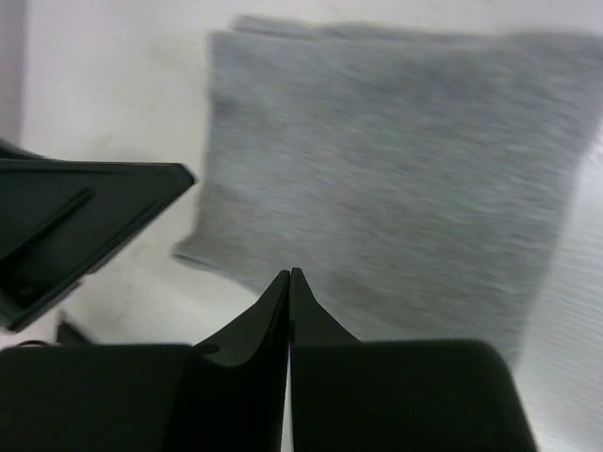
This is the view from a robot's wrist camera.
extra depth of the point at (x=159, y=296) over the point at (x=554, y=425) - 16 centimeters
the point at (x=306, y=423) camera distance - 3 centimeters
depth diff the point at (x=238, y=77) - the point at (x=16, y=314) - 12 centimeters
